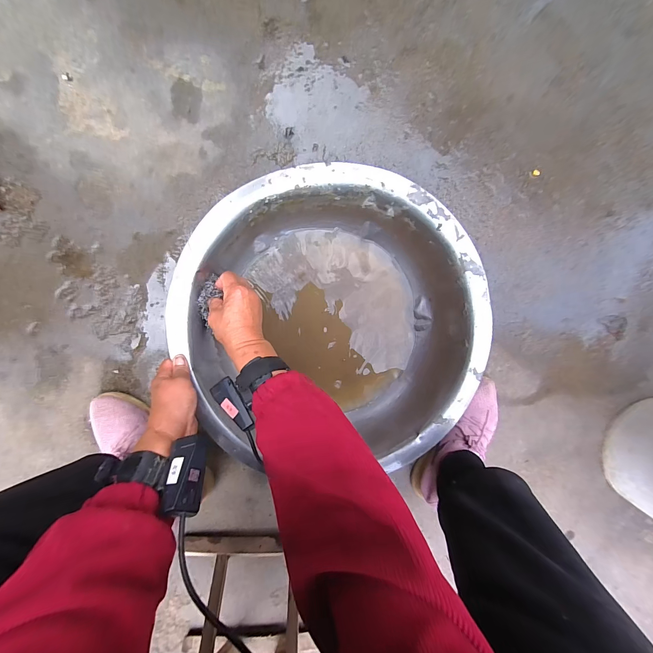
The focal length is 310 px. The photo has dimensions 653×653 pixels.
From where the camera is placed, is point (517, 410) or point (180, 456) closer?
point (180, 456)

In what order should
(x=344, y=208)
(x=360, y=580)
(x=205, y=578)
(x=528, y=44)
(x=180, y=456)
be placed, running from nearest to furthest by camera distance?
(x=360, y=580)
(x=180, y=456)
(x=344, y=208)
(x=528, y=44)
(x=205, y=578)

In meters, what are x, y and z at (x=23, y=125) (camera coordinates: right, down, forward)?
(-0.481, -0.319, 0.485)

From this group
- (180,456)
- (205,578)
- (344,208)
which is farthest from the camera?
(205,578)

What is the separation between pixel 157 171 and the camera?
50.7 centimetres

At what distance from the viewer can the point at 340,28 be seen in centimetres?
50.5

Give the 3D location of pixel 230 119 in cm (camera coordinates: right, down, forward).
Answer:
(-15.8, -34.0, 50.4)

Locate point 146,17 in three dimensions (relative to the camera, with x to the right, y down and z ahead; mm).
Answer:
(-283, -484, 480)

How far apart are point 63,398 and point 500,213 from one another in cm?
84.3

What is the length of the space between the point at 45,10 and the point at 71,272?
1.303 ft

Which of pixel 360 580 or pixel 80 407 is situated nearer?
pixel 360 580

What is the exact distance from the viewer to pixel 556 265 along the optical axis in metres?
0.577

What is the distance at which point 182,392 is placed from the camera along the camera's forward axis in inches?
14.60

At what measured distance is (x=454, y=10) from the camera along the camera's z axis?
50.5cm

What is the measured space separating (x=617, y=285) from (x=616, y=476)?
0.366 meters

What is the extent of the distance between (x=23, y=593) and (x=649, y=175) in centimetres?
97.1

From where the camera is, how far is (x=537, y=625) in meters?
0.211

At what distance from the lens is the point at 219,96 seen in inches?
19.54

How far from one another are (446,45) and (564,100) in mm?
229

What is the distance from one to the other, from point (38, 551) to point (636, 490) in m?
0.847

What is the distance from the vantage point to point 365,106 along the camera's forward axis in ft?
1.689

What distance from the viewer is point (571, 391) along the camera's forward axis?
596 mm

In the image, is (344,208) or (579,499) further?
(579,499)
